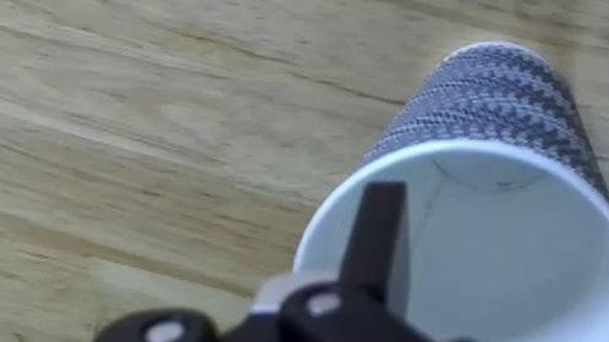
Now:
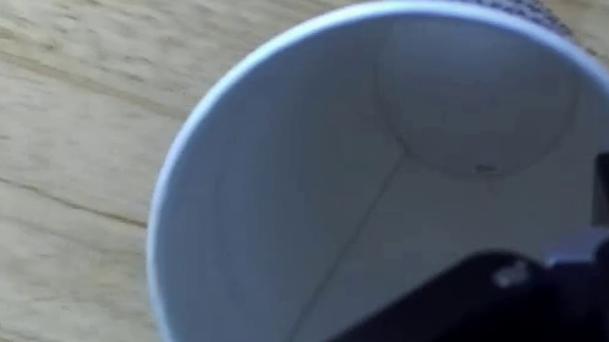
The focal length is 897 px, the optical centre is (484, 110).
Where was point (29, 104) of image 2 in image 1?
[324, 14]
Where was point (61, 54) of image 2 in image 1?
out of view
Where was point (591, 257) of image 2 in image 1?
on the gripper
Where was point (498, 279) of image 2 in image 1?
on the gripper
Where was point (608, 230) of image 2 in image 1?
on the gripper
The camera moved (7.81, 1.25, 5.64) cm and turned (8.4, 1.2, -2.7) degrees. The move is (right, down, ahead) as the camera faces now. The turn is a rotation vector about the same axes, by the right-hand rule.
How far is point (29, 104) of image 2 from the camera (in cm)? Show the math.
Match in image 1: (324, 14)
Lens distortion: small
Without the rotation = (324, 14) rotated by (-8.4, -1.2, 2.7) degrees = (307, 138)
Parallax in x = 307 - 29 = 278 px
Pixels from centre = 307 - 484 = -177 px
Depth = (focal length * move right - pixels from centre * move ahead) / parallax = (897 * 7.81 - (-177) * 5.64) / 278 = (7005.57 - (-998.28)) / 278 = 8003.85 / 278 = 28.8 cm
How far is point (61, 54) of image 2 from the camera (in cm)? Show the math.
Match in image 1: out of view, so can't triangulate
Depth ~ 28.5 cm
